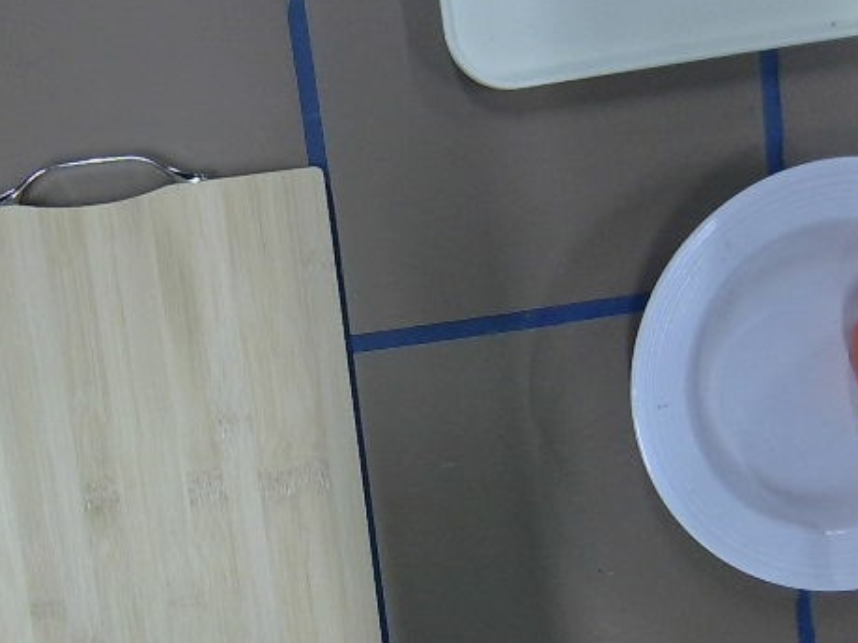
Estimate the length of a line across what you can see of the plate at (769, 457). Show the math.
Actual span ≈ 20.8 cm
Opposite edges: (772, 176), (772, 580)
Span in pixels = 580 - 176 = 404 px
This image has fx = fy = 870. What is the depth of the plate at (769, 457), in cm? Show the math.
Distance from the camera = focal length · actual span / span in pixels = 870 · 20.8 / 404 = 44.8 cm
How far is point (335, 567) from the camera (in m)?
0.482
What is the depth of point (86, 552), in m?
0.480
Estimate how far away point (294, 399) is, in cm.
47.0
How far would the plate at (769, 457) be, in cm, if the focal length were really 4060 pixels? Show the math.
Distance from the camera = focal length · actual span / span in pixels = 4060 · 20.8 / 404 = 209.0 cm
